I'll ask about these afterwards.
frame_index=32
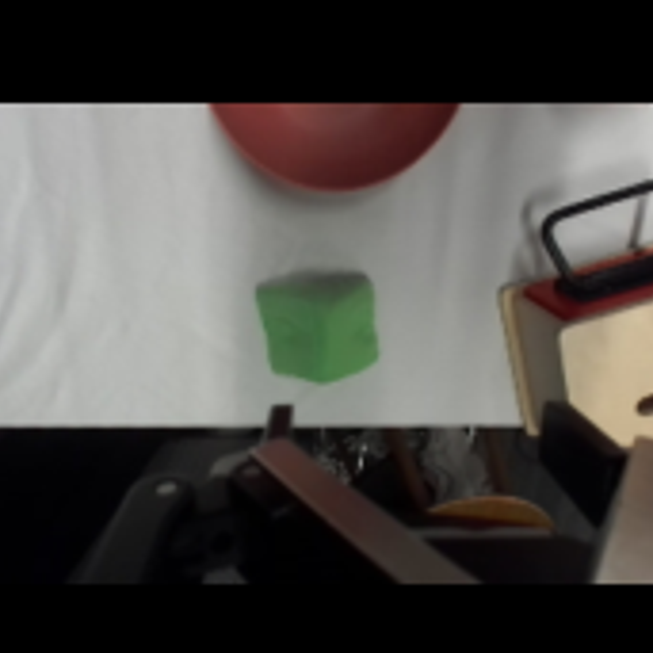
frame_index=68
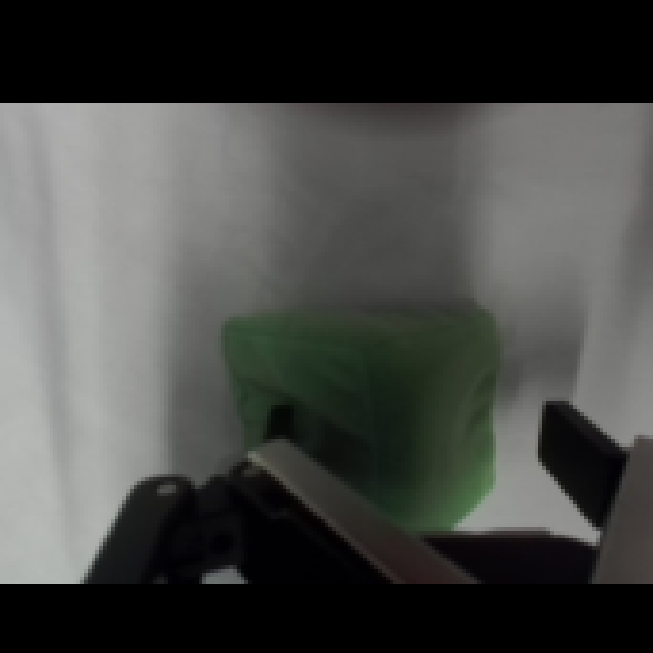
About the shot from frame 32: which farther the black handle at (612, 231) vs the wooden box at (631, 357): The black handle
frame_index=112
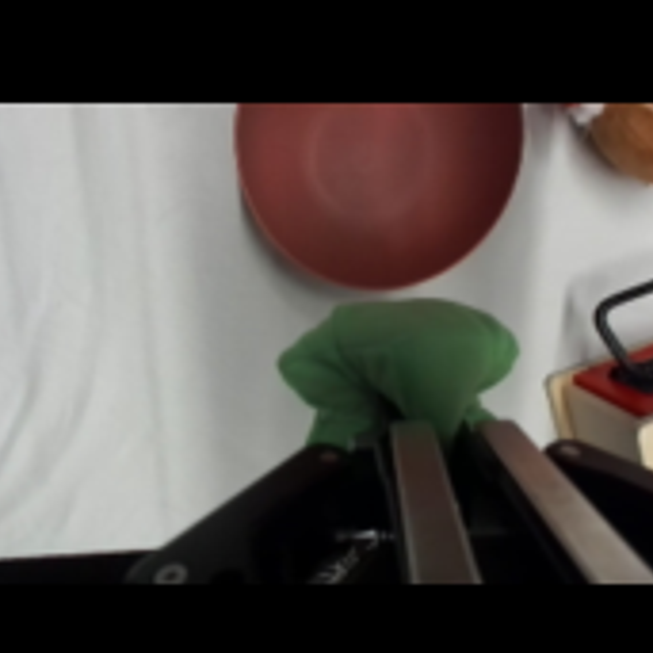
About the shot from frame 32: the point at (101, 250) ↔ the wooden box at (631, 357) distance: 16.1 in
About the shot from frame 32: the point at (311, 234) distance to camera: 15.3 in
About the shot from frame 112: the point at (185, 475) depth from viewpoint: 14.8 in
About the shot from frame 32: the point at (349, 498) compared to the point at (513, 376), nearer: The point at (349, 498)
